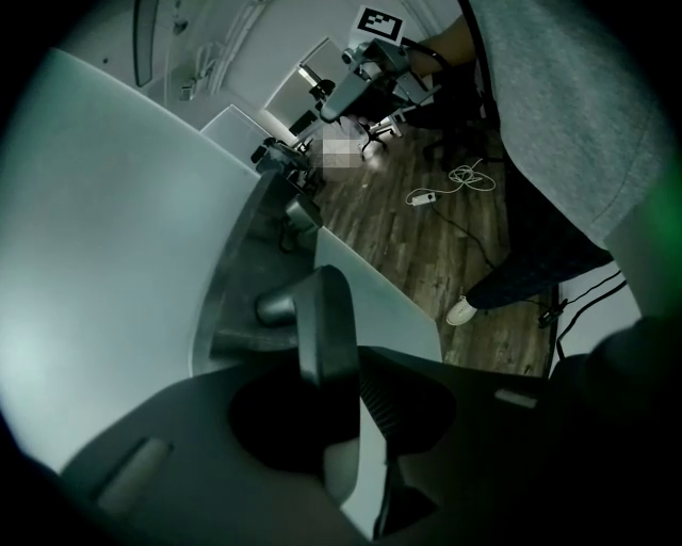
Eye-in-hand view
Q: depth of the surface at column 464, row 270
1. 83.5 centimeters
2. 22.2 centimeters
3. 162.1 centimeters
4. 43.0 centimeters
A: 1
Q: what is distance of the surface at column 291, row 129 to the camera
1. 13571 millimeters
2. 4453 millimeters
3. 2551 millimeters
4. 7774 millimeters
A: 3
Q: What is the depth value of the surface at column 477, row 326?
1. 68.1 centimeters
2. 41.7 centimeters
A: 1
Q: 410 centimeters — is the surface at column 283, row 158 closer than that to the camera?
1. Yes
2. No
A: 1
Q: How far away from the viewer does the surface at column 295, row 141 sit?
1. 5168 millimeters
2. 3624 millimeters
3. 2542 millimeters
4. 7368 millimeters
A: 3
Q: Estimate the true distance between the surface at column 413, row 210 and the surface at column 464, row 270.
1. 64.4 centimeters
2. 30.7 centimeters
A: 1
